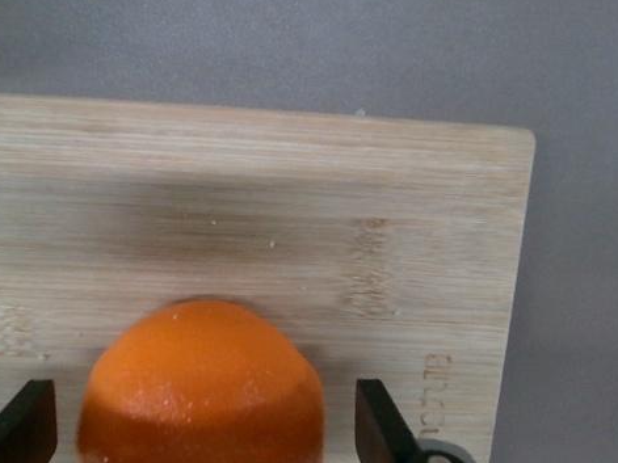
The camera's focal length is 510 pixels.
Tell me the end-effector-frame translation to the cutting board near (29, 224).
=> Left by 6.1 centimetres, up by 5.2 centimetres and forward by 1.3 centimetres.
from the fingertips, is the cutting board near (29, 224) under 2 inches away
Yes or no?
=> No.
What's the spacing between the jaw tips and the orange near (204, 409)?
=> 3.4 centimetres.
